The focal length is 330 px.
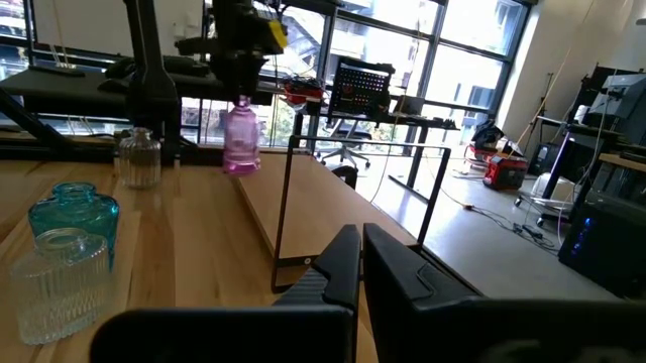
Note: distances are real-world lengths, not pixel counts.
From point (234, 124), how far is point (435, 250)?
7.125ft

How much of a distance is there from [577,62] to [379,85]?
4032 millimetres

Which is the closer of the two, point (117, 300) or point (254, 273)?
point (117, 300)

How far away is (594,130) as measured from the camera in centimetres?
282.4

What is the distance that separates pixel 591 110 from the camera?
3095mm

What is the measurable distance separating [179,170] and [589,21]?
236.74 inches

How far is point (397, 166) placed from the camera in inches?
158.21

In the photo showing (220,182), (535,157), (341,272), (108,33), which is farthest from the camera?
(535,157)

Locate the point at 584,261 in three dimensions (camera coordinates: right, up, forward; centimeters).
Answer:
(192.7, -60.0, 243.6)

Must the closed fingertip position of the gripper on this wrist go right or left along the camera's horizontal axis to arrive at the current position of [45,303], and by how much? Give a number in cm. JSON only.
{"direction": "left", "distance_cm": 23.1}

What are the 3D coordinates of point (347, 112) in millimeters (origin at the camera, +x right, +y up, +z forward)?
(150, 550, 2587)

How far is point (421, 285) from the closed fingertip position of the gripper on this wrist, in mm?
46

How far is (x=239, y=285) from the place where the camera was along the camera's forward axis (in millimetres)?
370

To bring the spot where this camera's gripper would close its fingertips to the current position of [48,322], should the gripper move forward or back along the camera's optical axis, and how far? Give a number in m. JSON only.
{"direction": "forward", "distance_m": 0.149}

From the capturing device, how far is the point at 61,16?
2.503m

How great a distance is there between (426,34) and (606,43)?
2.850 metres

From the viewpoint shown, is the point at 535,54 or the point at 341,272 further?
the point at 535,54

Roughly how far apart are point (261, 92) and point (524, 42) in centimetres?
483.2

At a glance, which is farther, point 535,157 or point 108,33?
point 535,157

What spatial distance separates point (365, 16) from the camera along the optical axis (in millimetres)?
3780

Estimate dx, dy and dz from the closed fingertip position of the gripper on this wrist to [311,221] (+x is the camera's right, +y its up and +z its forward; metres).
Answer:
(-0.035, -0.036, 0.347)

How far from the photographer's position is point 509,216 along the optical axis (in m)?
3.309

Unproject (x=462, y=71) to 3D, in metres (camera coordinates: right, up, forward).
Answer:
(1.862, 1.543, 4.524)

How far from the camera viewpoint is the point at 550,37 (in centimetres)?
453.0

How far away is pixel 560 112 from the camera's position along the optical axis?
4.983 meters

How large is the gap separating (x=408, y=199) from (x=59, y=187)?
300.5 cm

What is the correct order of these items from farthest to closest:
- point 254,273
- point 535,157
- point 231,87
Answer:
point 535,157
point 231,87
point 254,273
